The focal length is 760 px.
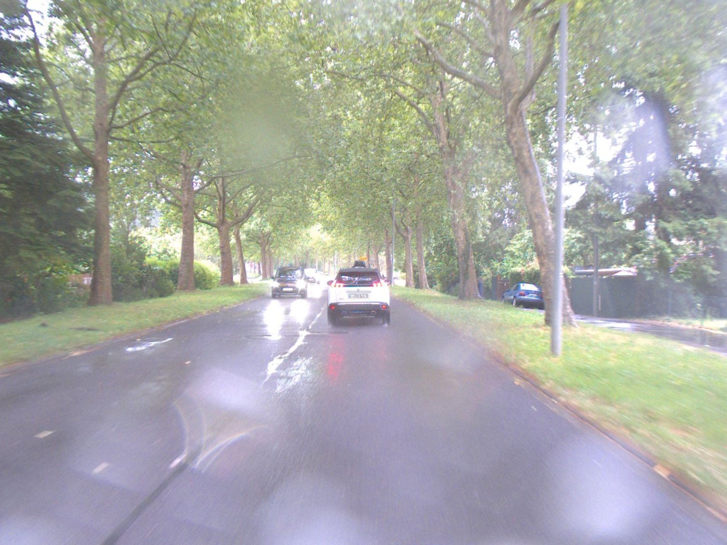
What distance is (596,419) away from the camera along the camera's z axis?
25.3 feet

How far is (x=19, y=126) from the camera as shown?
83.8 ft

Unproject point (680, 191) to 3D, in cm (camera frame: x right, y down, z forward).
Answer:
(1223, -300, 2888)

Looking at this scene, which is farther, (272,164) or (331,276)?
(272,164)

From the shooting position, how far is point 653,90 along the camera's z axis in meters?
21.6

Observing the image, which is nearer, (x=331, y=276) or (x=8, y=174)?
(x=331, y=276)

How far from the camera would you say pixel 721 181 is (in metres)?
27.7

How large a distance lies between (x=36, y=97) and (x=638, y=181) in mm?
23923

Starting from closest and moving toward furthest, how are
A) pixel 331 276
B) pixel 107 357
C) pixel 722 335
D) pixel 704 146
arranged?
pixel 107 357 < pixel 331 276 < pixel 722 335 < pixel 704 146

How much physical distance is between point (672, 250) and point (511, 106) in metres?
11.2

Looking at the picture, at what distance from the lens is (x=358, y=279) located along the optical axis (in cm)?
2068

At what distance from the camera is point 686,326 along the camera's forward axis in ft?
81.9

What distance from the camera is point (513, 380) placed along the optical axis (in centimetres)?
1058

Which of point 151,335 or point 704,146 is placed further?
point 704,146

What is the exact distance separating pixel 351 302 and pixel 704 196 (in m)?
15.9

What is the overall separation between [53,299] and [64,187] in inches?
405

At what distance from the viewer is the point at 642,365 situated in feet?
37.1

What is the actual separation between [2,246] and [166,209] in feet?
113

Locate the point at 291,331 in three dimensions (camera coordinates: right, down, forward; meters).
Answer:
(-1.77, 1.40, 18.97)

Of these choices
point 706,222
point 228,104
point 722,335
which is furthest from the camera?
point 228,104

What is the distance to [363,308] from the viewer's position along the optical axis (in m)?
20.5

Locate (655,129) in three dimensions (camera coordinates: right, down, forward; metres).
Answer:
(11.19, -5.22, 28.77)

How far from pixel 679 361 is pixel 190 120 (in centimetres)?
2116
